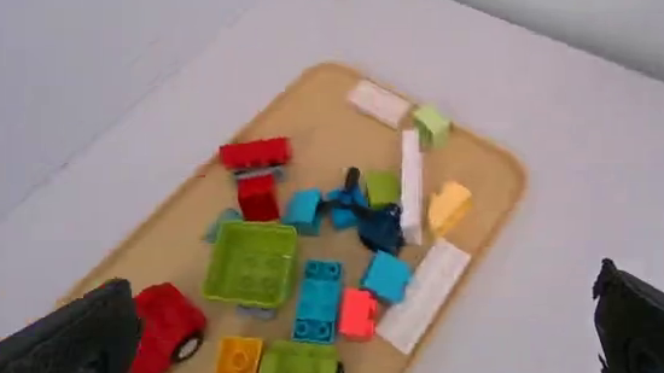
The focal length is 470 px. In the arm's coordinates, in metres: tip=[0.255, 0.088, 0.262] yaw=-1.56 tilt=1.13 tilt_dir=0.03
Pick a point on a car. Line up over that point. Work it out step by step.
Car: at (173, 322)
Going straight down, the gripper lands: below the image
Error right in the image ~ -0.161 m
Error up in the image ~ 0.077 m
Image right, in the arm's axes = (cos(yaw), sin(yaw)) = (cos(-1.56), sin(-1.56)) = (0.011, -1.000)
Image up, in the arm's axes = (-sin(yaw), cos(yaw)) = (1.000, 0.011)
Move = error right * image right + error up * image up = -0.161 * (0.011, -1.000) + 0.077 * (1.000, 0.011) = (0.075, 0.162) m
Target = tip + move = (0.255, 0.088) + (0.075, 0.162) = (0.330, 0.250) m
Length of the move = sqrt(0.075**2 + 0.162**2) = 0.179 m
Lined up already (within 0.02 m)? 0.179 >= 0.02, so no
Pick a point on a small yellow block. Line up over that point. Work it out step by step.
Small yellow block: at (448, 205)
Going straight down, the gripper lands: below the image
Error right in the image ~ 0.059 m
Error up in the image ~ 0.167 m
Image right, in the arm's axes = (cos(yaw), sin(yaw)) = (cos(-1.56), sin(-1.56)) = (0.011, -1.000)
Image up, in the arm's axes = (-sin(yaw), cos(yaw)) = (1.000, 0.011)
Move = error right * image right + error up * image up = 0.059 * (0.011, -1.000) + 0.167 * (1.000, 0.011) = (0.168, -0.057) m
Target = tip + move = (0.255, 0.088) + (0.168, -0.057) = (0.423, 0.031) m
Length of the move = sqrt(0.168**2 + (-0.057)**2) = 0.177 m
Lined up already (within 0.02 m)? 0.177 >= 0.02, so no
